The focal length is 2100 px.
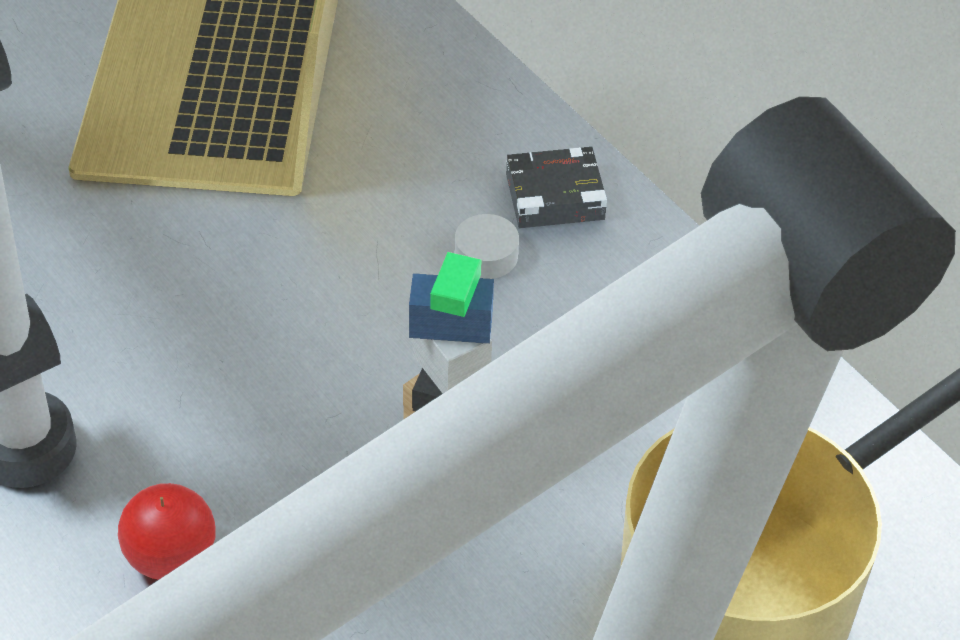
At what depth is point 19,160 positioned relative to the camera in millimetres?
2036

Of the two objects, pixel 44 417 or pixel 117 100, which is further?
pixel 117 100

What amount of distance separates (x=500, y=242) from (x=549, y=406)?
885 mm

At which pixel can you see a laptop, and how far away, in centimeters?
[206, 95], 208.2 centimeters

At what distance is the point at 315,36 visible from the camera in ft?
6.080

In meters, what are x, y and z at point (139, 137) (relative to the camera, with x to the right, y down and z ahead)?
(-0.331, -0.178, 2.043)

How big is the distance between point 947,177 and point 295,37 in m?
1.376

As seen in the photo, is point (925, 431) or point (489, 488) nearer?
point (489, 488)

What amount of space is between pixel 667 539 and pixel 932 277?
0.247 metres

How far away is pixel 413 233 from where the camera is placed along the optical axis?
1.985 m

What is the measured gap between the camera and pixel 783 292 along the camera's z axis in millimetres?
1083

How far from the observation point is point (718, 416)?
3.884 ft

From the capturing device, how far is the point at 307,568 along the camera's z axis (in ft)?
3.468

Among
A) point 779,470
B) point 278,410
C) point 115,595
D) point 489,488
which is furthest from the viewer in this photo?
point 278,410

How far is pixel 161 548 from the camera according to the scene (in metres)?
1.676

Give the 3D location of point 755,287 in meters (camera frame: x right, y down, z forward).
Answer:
(0.142, -0.017, 1.079)

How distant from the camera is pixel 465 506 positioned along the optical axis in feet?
3.504

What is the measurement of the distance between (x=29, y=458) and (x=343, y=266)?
14.11 inches
